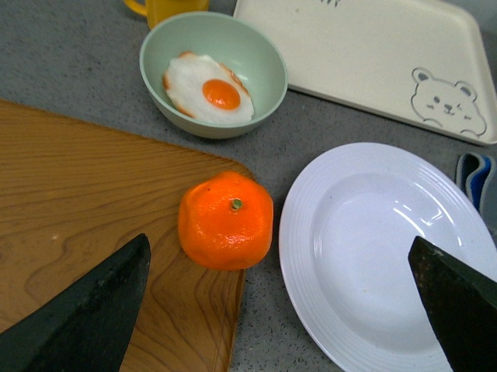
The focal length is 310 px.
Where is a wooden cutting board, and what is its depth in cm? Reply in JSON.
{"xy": [85, 186], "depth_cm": 25.4}
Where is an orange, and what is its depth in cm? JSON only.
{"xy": [225, 216], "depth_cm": 20.9}
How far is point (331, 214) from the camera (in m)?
0.298
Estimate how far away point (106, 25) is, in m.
0.343
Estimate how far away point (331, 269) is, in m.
0.281
